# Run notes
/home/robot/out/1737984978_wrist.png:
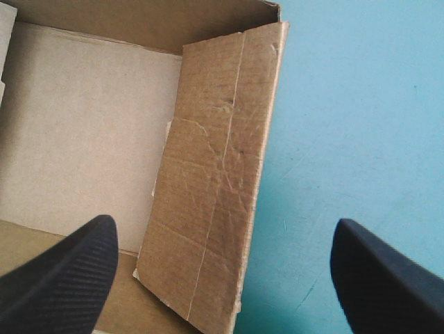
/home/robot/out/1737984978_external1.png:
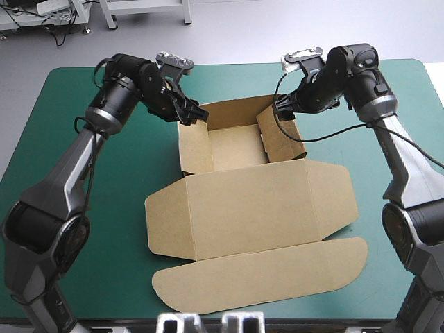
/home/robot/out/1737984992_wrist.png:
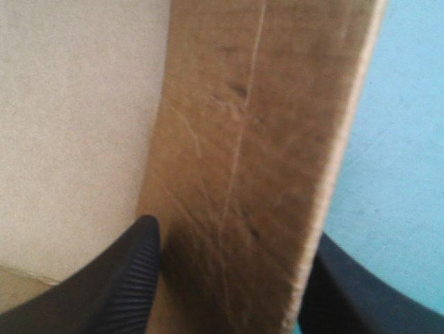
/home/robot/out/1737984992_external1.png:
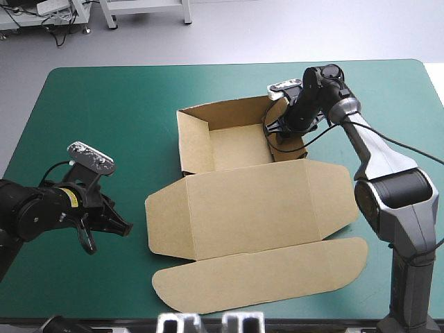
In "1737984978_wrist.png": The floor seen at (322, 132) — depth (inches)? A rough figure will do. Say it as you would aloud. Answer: eleven inches
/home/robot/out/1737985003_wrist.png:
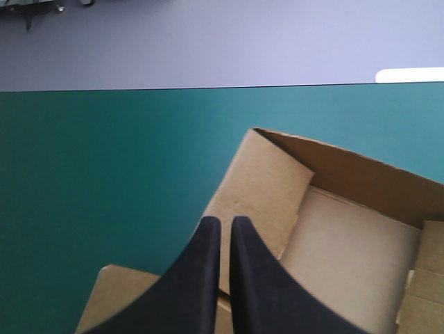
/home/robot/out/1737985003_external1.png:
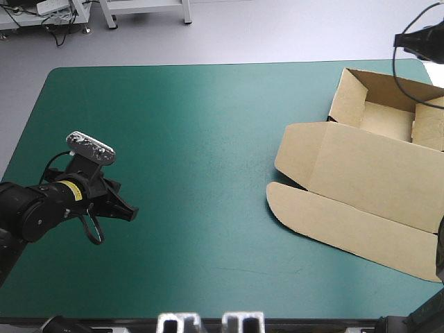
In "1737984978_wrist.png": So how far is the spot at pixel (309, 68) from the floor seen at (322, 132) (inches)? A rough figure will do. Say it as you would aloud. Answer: two inches
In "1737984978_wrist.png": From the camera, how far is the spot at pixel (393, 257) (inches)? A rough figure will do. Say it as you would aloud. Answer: four inches
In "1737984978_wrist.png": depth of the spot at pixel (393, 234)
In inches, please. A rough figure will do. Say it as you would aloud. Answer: eleven inches
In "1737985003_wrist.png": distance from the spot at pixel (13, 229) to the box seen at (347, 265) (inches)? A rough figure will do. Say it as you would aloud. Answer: nineteen inches
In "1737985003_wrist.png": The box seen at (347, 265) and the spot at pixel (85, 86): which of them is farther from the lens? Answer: the spot at pixel (85, 86)
